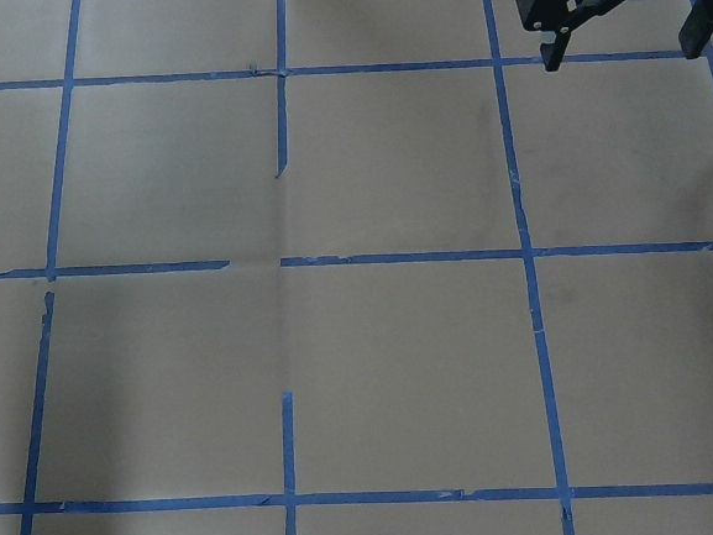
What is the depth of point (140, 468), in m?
0.804
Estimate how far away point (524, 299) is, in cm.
85.4
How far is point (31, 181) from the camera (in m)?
0.943
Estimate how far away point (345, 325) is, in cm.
85.6
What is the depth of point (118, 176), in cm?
94.0
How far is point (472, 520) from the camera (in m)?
0.770
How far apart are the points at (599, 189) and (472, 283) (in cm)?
17.7
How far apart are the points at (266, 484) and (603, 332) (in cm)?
35.6
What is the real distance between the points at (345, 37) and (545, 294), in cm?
37.5
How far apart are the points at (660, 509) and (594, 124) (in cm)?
40.8
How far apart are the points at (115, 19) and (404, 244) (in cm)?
44.8
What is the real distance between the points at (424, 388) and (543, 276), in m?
0.170
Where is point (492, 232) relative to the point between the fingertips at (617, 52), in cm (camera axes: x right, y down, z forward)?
0.0, 10.4, 31.4
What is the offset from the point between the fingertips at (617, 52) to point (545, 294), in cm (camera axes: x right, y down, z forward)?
4.4, 16.6, 28.3
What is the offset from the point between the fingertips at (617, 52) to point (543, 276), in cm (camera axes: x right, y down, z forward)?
4.5, 14.8, 29.3
